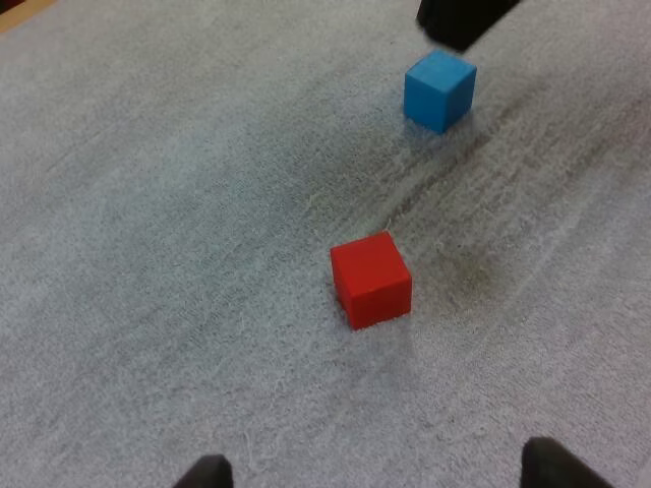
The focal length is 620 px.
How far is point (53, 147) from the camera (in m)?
0.471
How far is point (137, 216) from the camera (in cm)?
43.0
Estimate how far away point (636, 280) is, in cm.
38.4
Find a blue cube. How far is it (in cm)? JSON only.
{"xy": [439, 89], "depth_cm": 43.5}
